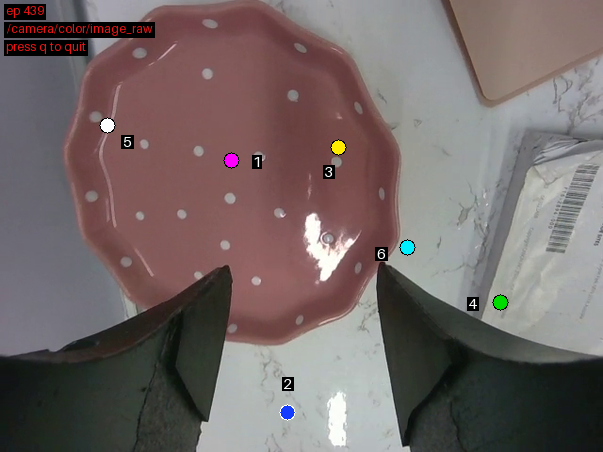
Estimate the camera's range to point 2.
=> ~11.2 in
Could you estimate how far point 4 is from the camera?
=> ~8.5 in
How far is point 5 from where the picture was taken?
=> ~8.5 in
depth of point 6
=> ~8.9 in
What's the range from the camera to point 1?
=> ~8.5 in
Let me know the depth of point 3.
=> ~8.0 in
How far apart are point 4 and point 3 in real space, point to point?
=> ~5.2 in
